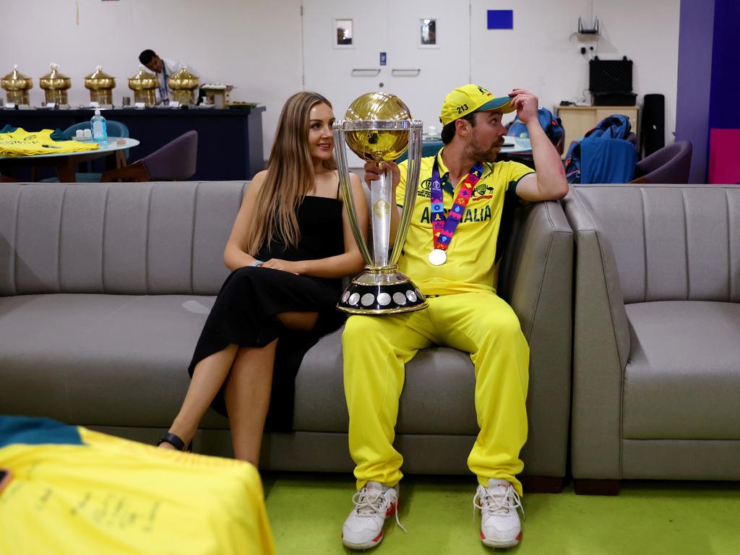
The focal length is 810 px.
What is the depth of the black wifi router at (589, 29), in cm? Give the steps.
Endpoints: (577, 28), (600, 28)
Real size ~ 24.9 cm
Size in the image = 600 - 577 = 23 px
Distance = focal length * real size / size in the image = 810 * 24.9 / 23 = 876.9 cm
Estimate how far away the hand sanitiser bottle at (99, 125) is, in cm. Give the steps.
Endpoints: (97, 107), (100, 147)
Real size ~ 26.6 cm
Size in the image = sqrt((100 - 97)**2 + (147 - 107)**2) = 40 px
Distance = focal length * real size / size in the image = 810 * 26.6 / 40 = 538.6 cm
